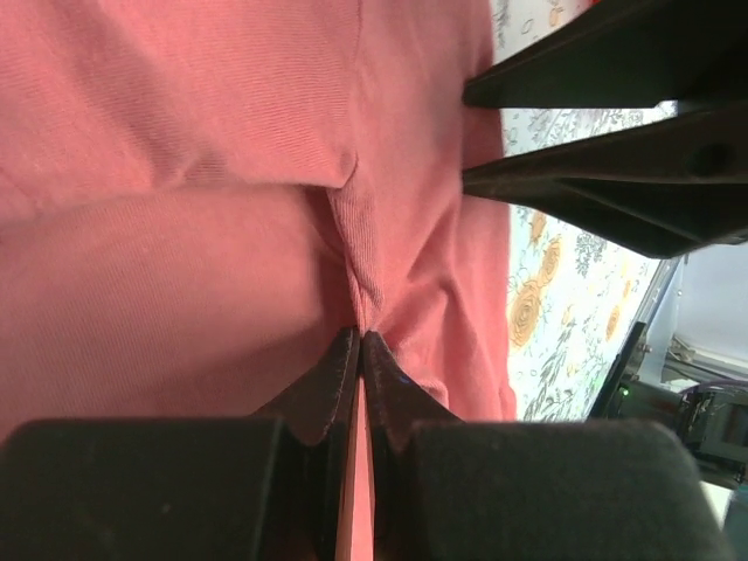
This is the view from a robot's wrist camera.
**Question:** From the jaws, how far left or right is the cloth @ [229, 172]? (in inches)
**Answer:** Left by 1 inch

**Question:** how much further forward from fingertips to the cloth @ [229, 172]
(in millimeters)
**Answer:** 5 millimeters

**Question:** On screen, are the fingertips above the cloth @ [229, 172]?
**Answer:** No

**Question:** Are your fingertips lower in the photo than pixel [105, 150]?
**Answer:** Yes

